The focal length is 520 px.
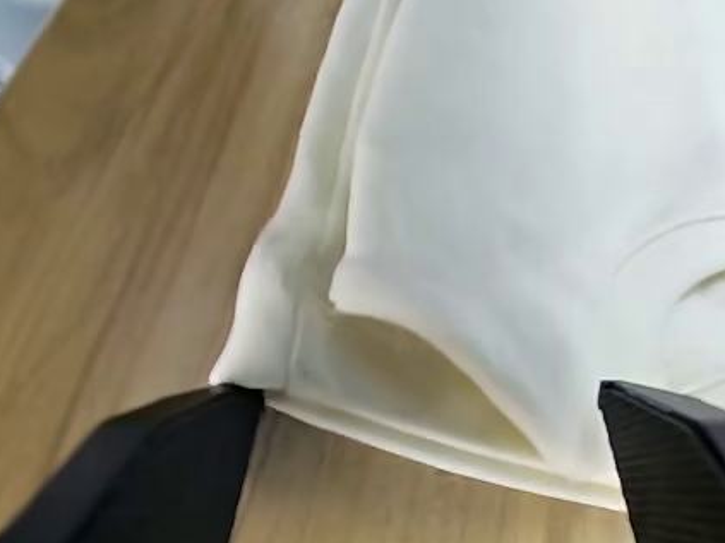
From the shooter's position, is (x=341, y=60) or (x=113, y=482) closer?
(x=113, y=482)

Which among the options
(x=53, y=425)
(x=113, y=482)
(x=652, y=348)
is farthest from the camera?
(x=652, y=348)

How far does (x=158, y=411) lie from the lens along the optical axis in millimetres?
71

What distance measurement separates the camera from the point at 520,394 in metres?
0.101

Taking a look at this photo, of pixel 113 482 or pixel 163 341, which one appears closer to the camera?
pixel 113 482

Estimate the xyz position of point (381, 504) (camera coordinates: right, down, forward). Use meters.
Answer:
(0.003, 0.044, 0.092)

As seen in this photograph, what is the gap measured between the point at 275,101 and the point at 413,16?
0.037m

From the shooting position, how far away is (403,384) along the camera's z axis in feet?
0.315

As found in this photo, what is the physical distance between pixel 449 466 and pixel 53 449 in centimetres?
7.2

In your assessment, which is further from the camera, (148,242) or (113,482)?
(148,242)

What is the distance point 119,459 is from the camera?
0.205 feet

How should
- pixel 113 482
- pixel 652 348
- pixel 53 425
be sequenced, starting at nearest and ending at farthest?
1. pixel 113 482
2. pixel 53 425
3. pixel 652 348

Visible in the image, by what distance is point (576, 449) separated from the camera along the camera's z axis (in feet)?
0.338

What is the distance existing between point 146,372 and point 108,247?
2.6 cm

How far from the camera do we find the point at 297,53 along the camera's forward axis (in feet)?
0.461

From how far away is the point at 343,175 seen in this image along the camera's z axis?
0.348 feet

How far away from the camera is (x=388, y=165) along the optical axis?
0.107m

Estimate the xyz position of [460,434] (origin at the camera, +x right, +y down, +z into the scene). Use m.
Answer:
(0.019, 0.032, 0.097)

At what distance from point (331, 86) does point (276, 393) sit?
6.5 centimetres

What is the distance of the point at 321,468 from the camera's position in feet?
0.302

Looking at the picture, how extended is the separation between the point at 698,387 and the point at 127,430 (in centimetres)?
12.9

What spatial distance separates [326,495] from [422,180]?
0.064 meters

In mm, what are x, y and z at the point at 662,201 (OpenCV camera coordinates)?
(82, -19, 144)
